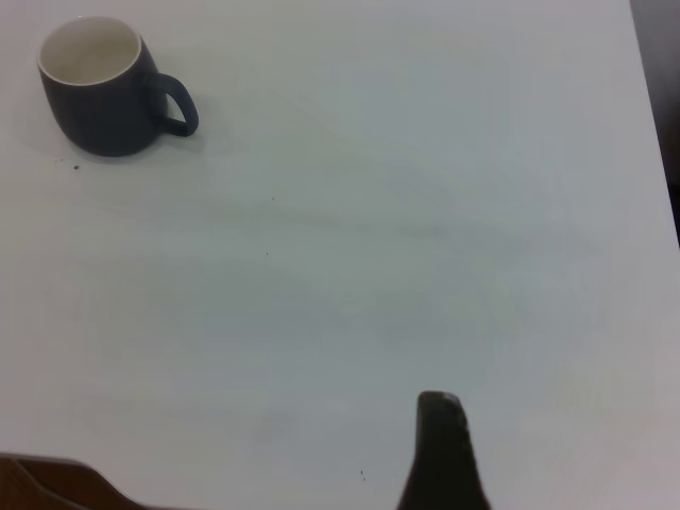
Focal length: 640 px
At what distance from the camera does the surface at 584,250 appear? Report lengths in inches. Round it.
21 inches
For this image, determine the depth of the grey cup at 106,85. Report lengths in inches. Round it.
20 inches
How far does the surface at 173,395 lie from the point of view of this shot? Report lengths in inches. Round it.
19 inches
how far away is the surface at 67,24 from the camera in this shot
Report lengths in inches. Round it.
21 inches
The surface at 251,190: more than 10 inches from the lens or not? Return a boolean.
true
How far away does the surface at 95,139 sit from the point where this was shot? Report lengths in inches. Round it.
22 inches
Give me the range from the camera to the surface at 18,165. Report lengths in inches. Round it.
22 inches
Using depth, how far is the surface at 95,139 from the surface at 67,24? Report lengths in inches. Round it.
4 inches
